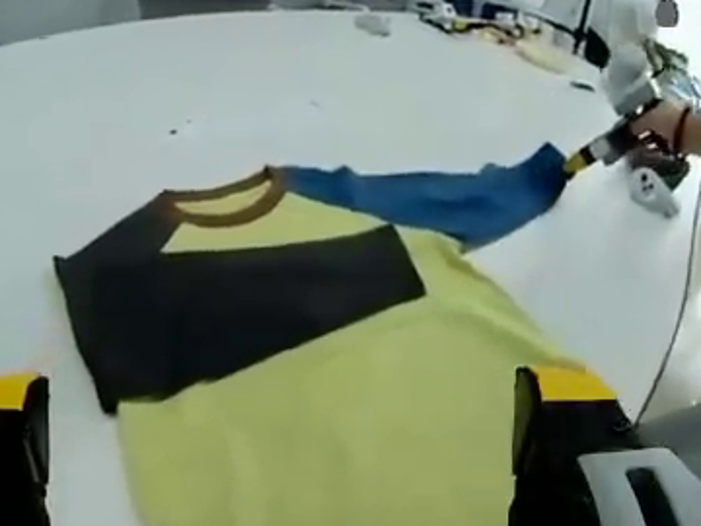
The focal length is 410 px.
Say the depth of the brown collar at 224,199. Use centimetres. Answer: 39.8 cm.
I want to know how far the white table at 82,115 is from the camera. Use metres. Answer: 0.455 m.
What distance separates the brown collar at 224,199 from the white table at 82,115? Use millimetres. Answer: 280 mm.
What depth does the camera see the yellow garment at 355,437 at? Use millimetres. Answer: 268 mm.
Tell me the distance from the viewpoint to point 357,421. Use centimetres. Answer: 27.6 cm.
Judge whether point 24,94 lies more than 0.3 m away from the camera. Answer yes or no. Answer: Yes.
